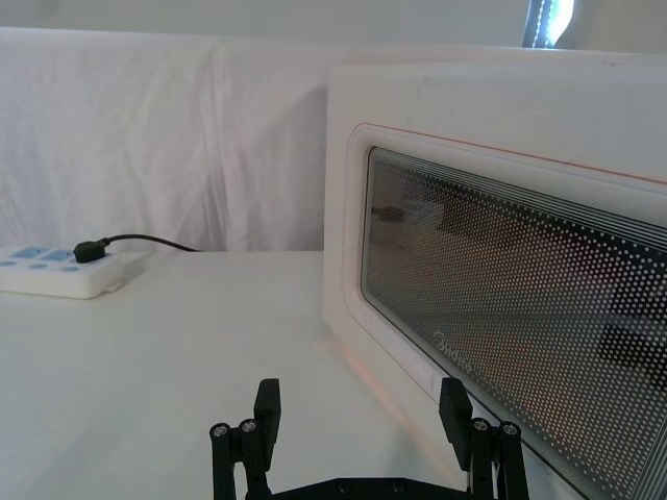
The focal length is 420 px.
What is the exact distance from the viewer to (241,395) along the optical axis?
33.1 cm

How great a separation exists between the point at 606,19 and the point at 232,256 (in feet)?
2.830

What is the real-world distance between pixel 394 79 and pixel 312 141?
1.274ft

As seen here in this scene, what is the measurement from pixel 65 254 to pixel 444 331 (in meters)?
0.486

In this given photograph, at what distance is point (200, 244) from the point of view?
0.671 metres

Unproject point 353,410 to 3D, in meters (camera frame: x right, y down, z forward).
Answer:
(0.012, 0.124, 0.318)

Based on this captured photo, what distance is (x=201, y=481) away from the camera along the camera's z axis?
25.6 cm

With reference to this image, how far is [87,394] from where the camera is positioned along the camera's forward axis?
1.072 ft

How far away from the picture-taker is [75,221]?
25.04 inches

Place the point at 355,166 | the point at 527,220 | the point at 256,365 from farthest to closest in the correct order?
the point at 256,365, the point at 355,166, the point at 527,220

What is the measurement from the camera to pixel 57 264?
48.8cm

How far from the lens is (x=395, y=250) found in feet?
0.985

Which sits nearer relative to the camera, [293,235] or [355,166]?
[355,166]

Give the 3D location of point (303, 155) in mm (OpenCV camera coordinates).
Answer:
(-53, -147, 644)

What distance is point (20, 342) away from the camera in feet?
1.282

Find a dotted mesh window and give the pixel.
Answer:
(521, 313)

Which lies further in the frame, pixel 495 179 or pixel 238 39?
pixel 238 39

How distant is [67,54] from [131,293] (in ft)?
1.165
